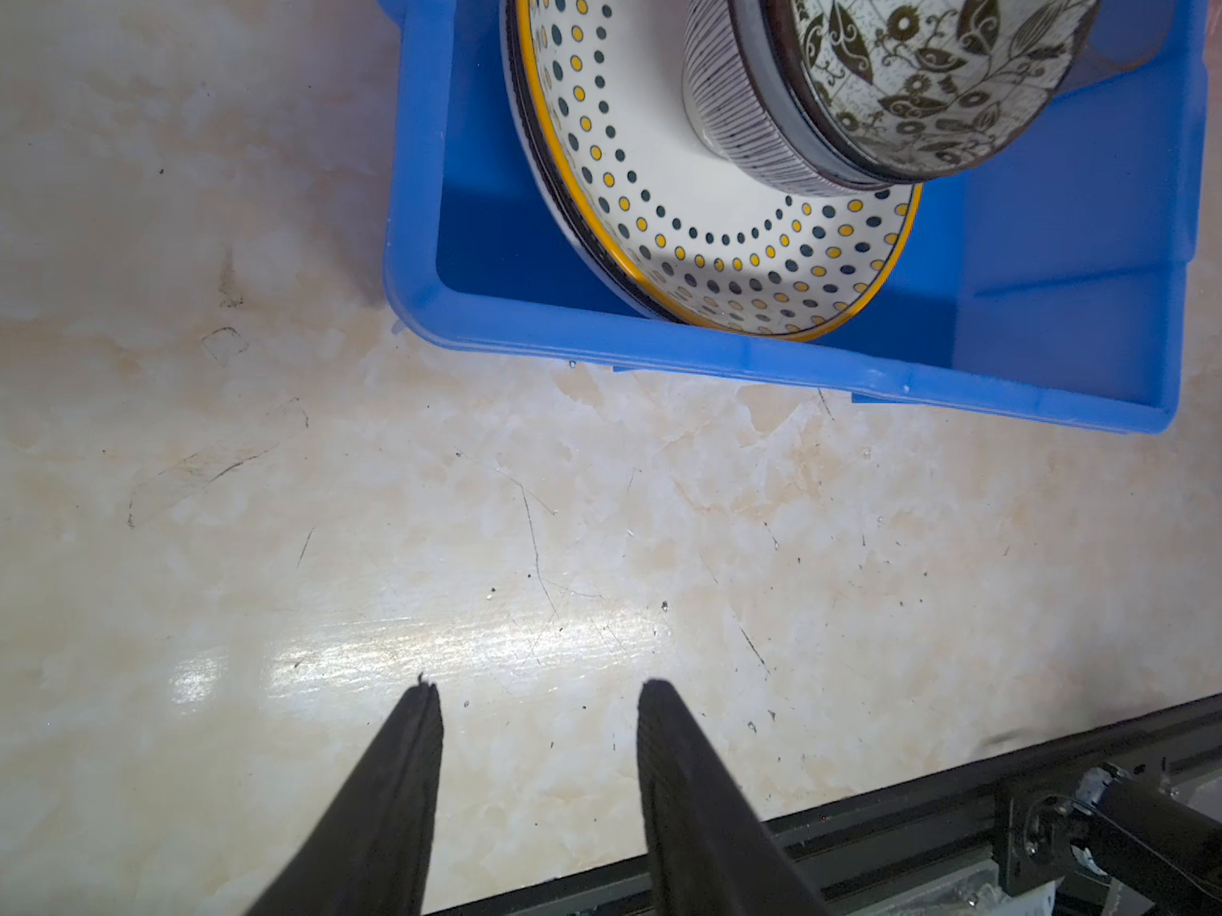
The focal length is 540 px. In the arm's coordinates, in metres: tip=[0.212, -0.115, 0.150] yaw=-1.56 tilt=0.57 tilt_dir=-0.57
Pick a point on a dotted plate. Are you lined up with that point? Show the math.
Dotted plate: pixel (742, 258)
Where the gripper would land: (413, 543)
Gap right in the image ≈ 0.139 m
Gap up in the image ≈ 0.117 m
Image right, in the arm's axes = (cos(yaw), sin(yaw)) = (cos(-1.56), sin(-1.56)) = (0.011, -1.000)
Image up, in the arm's axes = (-sin(yaw), cos(yaw)) = (1.000, 0.011)
Move = gap right × image right + gap up × image up = 0.139 × (0.011, -1.000) + 0.117 × (1.000, 0.011) = (0.119, -0.138) m
New position = tip + move = (0.212, -0.115) + (0.119, -0.138) = (0.331, -0.253) m
Distance to move = √(0.119² + (-0.138)²) = 0.182 m
Lined up (within 0.02 m)? 0.182 ≥ 0.02, so no
